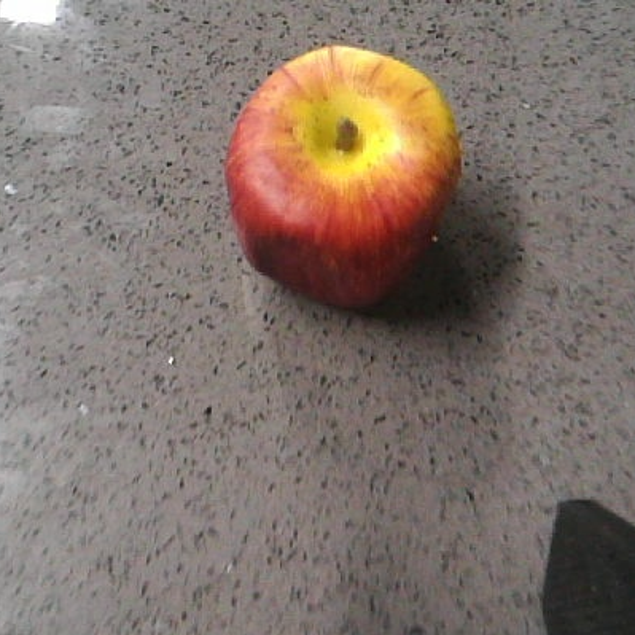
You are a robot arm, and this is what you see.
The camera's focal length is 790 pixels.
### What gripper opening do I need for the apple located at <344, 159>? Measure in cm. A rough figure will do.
6cm

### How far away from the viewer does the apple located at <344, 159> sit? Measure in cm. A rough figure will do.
22cm

